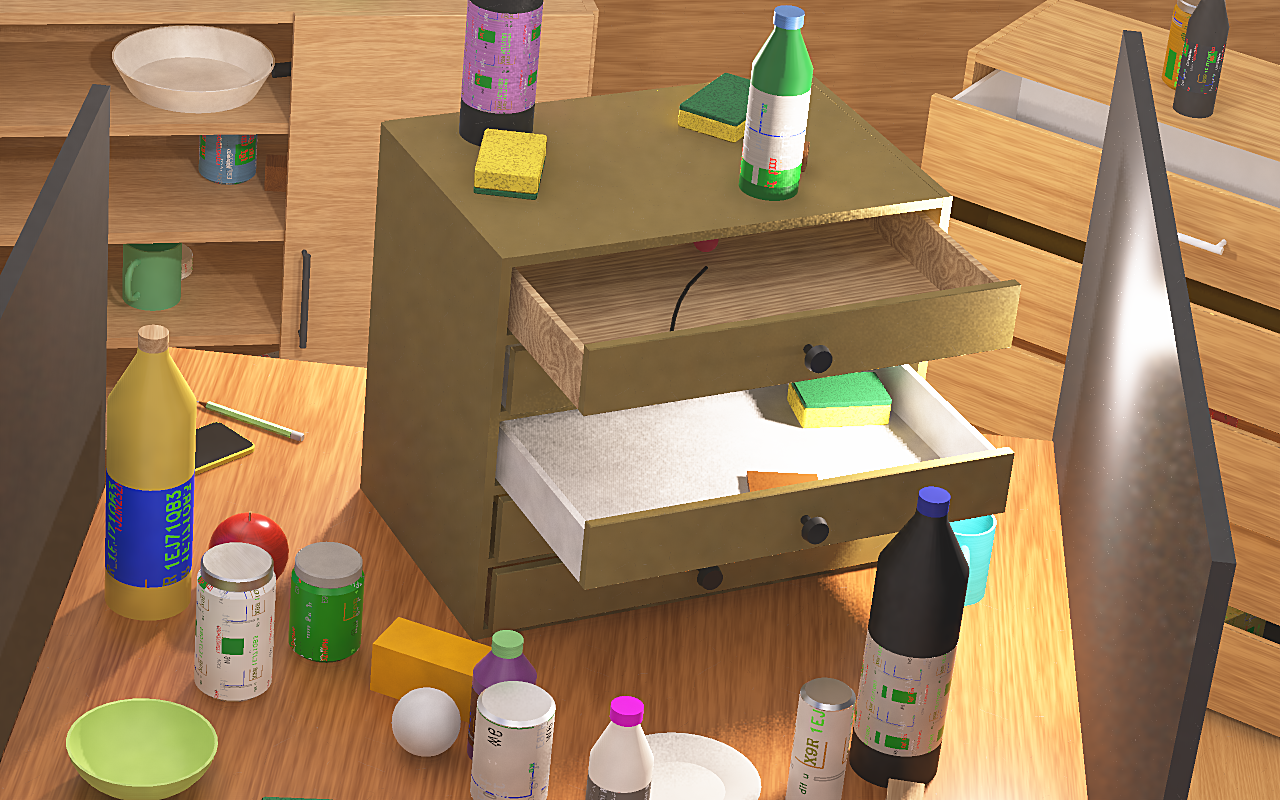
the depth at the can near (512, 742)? about 3.18 m
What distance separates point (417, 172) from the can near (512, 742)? about 0.61 m
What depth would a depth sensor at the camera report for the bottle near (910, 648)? about 3.24 m
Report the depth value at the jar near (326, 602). about 3.38 m
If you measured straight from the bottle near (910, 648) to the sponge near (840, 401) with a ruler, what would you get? about 0.38 m
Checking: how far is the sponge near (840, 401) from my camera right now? about 3.54 m
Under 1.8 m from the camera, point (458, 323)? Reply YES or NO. NO
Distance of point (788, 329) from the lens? about 3.24 m
